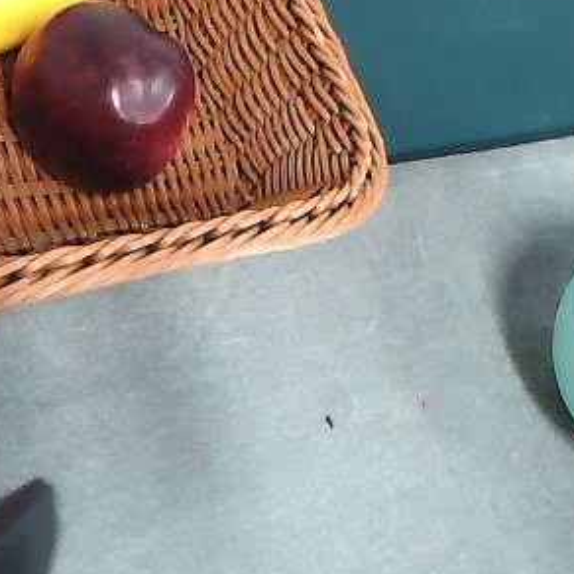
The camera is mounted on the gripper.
### The red apple-like fruit at column 103, row 81 stays put; to reach it, must the dark green tray at column 508, row 12 move farther from the camera or closer to it?
closer

### With the gripper fingers opening to 4 centimeters, is the red apple-like fruit at column 103, row 81 too wide to fit between them?
yes

### For the red apple-like fruit at column 103, row 81, the stationary target, which direction must the dark green tray at column 508, row 12 be moved horizontally in the image?
left

